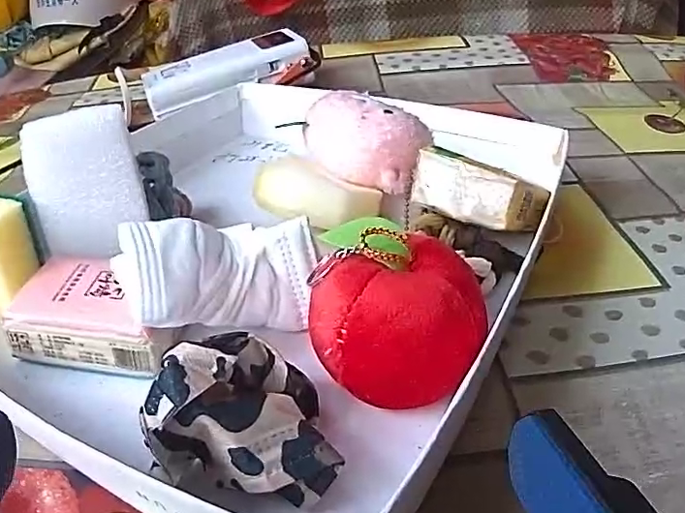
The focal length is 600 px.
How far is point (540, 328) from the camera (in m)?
0.24
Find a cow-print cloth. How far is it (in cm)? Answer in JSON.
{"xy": [235, 422], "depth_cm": 16.7}
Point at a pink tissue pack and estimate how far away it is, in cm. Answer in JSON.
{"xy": [77, 307], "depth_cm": 23.1}
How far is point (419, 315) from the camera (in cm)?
18.7
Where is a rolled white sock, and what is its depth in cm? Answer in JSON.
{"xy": [213, 270], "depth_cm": 22.4}
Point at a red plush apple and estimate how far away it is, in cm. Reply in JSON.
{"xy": [394, 320], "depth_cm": 18.7}
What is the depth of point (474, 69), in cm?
53.9
